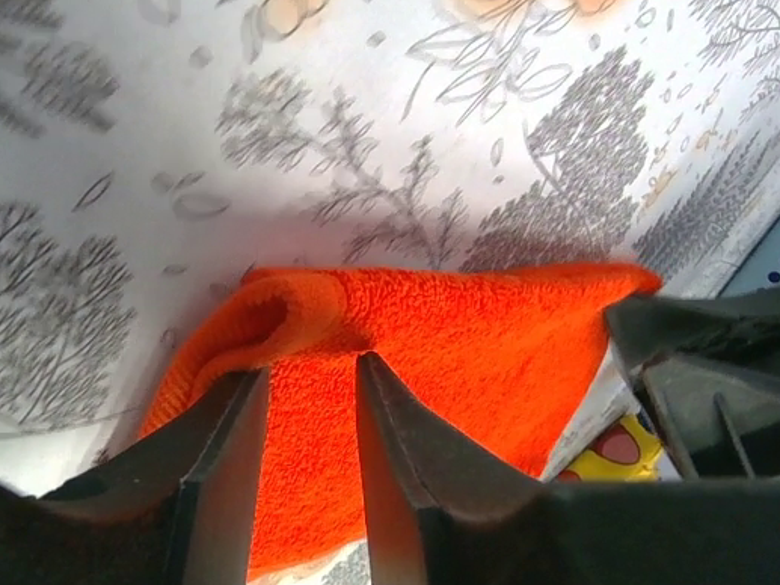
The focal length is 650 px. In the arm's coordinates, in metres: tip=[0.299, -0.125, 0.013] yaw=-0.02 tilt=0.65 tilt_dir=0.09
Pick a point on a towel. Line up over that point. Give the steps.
Towel: at (488, 338)
Spot straight below the gripper: (300, 353)
Offset right in the image: about 0.071 m
Offset up in the image: about -0.044 m (measured in the arm's xy plane; from this camera angle, the point appears above the landing spot)
Image right, in the arm's axes = (cos(yaw), sin(yaw)) = (cos(-0.02), sin(-0.02)) = (1.000, -0.020)
Image up, in the arm's axes = (-sin(yaw), cos(yaw)) = (0.020, 1.000)
Move = offset right * image right + offset up * image up = 0.071 * (1.000, -0.020) + (-0.044) * (0.020, 1.000) = (0.070, -0.045) m
New position = tip + move = (0.299, -0.125) + (0.070, -0.045) = (0.369, -0.170) m
Distance to move = sqrt(0.070^2 + (-0.045)^2) = 0.083 m
Lined up before moving (within 0.02 m)? 0.083 >= 0.02, so no
